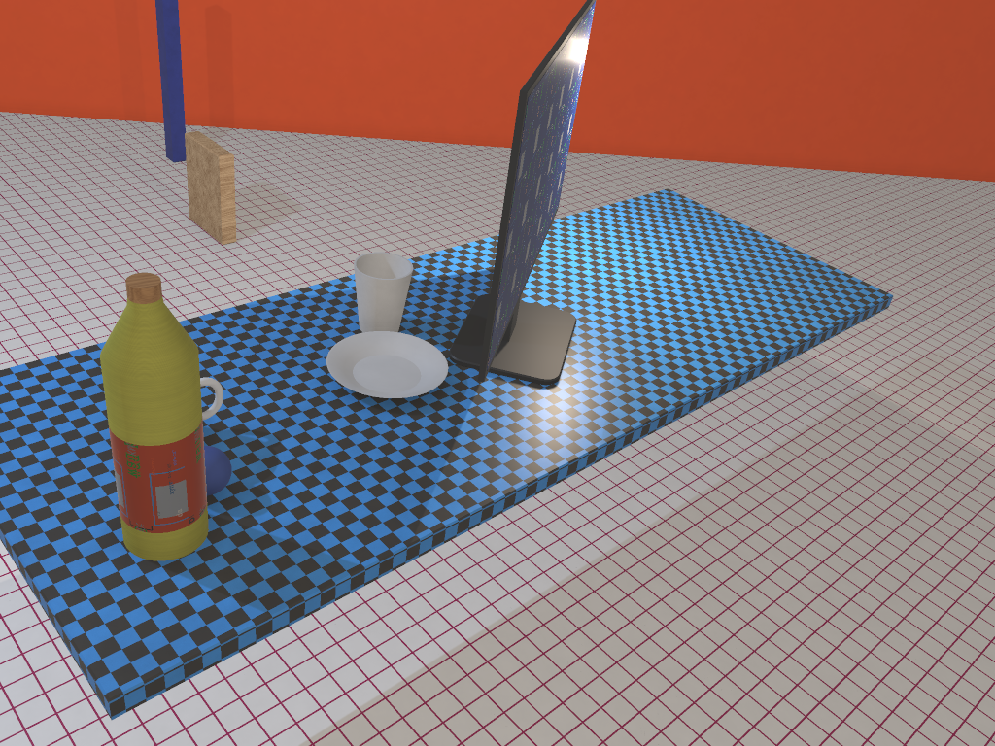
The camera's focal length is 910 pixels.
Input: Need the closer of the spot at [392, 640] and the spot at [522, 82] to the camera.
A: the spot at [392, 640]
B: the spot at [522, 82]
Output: A
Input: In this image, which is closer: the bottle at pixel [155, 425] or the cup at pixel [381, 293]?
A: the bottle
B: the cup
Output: A
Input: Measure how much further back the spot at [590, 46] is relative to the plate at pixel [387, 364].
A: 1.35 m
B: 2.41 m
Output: B
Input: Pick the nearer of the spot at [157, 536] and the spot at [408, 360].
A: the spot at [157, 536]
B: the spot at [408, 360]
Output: A
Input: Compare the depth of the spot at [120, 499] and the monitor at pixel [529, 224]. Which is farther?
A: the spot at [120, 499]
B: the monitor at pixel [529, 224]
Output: B
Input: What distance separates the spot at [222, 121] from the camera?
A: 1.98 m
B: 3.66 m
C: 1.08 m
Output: B
